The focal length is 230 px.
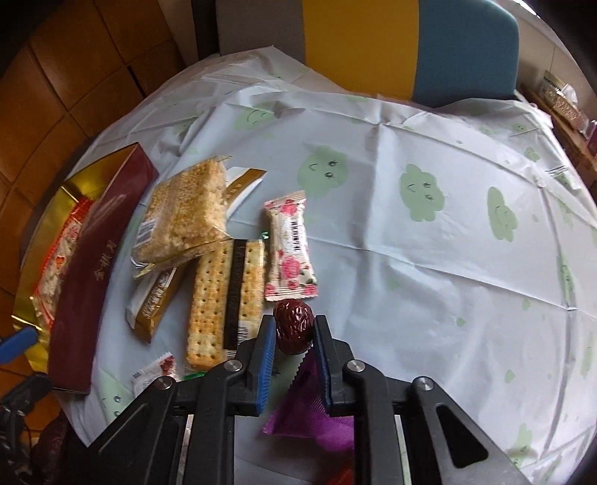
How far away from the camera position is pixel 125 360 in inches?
5.44

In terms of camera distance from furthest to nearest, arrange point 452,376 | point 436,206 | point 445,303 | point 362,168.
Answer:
point 362,168 → point 436,206 → point 445,303 → point 452,376

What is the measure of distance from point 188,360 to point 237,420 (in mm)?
50

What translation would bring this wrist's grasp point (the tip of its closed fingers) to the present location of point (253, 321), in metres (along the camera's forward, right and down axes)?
(0.001, -0.025, -0.001)

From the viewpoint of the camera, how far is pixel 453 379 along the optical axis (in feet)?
0.367

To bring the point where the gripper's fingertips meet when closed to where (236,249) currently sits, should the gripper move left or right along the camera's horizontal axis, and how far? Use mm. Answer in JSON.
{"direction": "left", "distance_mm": 39}

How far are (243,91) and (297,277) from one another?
0.303 metres

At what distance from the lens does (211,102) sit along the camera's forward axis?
0.299 m

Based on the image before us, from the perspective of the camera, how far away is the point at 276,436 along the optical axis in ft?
0.366

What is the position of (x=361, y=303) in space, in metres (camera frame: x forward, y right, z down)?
(0.144, 0.045, 0.028)

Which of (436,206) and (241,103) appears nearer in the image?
(436,206)

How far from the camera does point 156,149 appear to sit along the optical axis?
10.10 inches

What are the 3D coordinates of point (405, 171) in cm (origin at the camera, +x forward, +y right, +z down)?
(18.5, 10.6, -8.4)

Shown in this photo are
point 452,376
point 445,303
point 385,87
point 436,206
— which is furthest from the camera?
point 385,87

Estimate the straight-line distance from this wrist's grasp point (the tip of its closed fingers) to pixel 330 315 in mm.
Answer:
27

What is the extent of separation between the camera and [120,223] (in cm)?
17.9

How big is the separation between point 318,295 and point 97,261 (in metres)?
0.198

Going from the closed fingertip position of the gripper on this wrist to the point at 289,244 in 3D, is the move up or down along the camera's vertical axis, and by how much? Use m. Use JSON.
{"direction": "up", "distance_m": 0.047}

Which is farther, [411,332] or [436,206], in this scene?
[436,206]

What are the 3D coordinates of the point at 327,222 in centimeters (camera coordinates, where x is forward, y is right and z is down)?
(17.1, 2.6, -2.9)

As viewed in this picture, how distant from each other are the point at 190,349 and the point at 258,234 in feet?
0.318

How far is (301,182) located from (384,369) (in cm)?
15.9

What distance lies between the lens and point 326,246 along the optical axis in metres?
0.163

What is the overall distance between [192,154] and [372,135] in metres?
0.197

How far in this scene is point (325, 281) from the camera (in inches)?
6.02

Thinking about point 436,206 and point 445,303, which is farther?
point 436,206

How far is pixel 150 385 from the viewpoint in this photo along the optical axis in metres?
0.061
